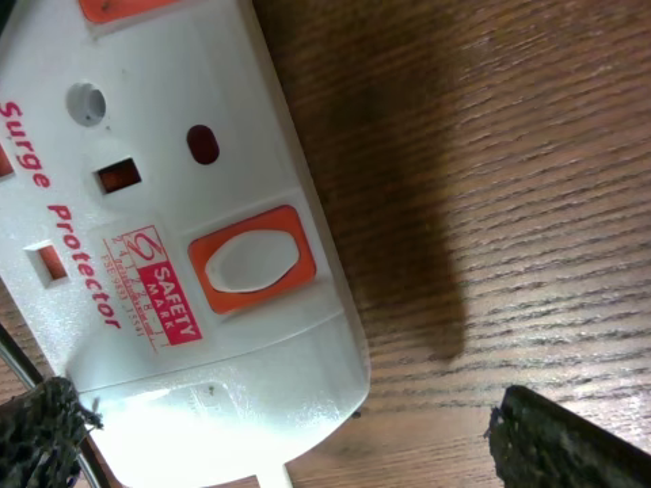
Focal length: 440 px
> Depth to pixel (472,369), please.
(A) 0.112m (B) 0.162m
(A) 0.112m
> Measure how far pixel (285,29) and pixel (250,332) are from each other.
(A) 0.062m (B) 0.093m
(A) 0.062m
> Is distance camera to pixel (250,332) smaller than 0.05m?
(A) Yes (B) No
(B) No
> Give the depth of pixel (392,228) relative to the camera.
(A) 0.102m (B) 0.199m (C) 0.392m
(A) 0.102m
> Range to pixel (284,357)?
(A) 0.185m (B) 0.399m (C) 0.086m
(C) 0.086m
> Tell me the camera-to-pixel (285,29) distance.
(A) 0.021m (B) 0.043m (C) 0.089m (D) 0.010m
(C) 0.089m
